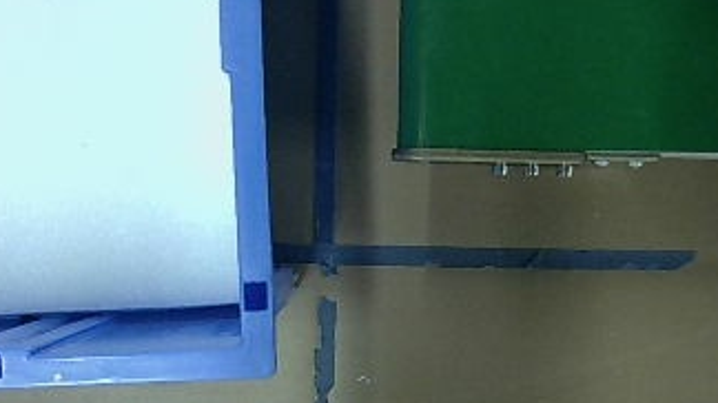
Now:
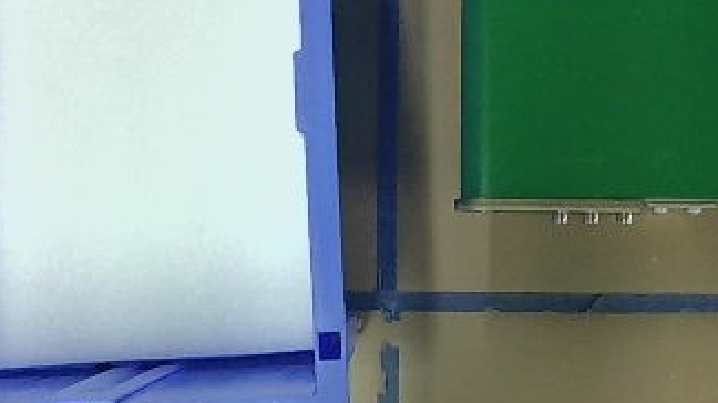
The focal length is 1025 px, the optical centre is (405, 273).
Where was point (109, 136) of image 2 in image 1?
[33, 78]
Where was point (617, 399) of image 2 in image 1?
[557, 356]
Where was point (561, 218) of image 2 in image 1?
[501, 170]
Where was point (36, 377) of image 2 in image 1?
out of view
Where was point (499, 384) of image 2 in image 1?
[438, 339]
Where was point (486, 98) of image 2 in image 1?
[424, 43]
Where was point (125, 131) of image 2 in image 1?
[49, 73]
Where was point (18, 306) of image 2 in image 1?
out of view
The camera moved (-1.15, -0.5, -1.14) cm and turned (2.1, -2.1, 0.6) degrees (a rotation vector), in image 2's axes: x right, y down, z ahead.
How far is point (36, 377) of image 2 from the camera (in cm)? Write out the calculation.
Same point in image 1: out of view, so can't triangulate
Depth by eye ≈ 46.8 cm
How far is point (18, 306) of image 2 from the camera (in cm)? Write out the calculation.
Same point in image 1: out of view, so can't triangulate
Depth by eye ≈ 46.9 cm
